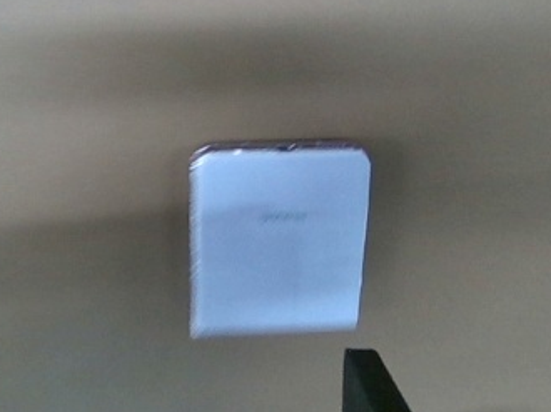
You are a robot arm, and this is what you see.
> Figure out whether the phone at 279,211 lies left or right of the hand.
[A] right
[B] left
A
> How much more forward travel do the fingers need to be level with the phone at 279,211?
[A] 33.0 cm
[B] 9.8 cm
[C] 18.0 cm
B
